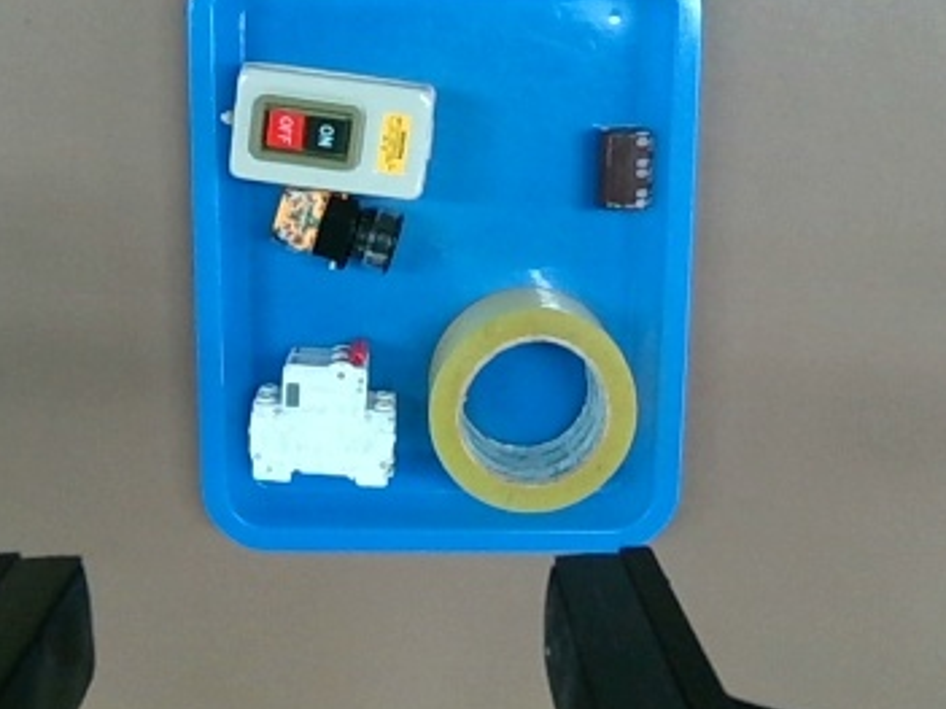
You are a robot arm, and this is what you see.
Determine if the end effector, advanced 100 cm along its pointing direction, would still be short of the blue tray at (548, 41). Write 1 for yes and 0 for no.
0
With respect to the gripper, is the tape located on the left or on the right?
Right.
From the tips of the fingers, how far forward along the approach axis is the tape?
39.1 cm.
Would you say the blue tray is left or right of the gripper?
Right.
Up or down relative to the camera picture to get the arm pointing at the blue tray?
Up.
